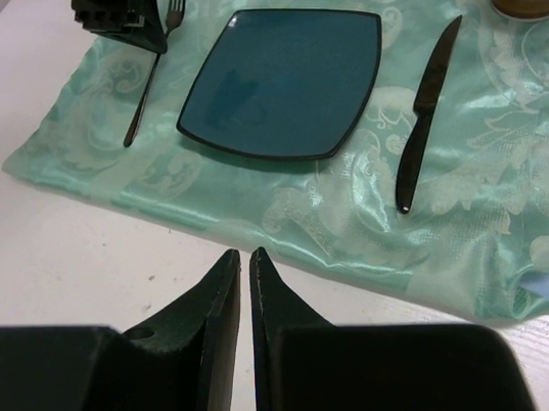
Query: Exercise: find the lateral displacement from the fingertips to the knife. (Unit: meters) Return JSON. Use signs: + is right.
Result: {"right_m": 0.163}
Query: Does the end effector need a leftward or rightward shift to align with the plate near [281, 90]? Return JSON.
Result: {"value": "right"}
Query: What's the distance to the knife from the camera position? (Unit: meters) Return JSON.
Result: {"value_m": 0.364}
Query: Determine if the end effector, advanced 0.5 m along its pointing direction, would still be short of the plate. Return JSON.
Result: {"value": false}
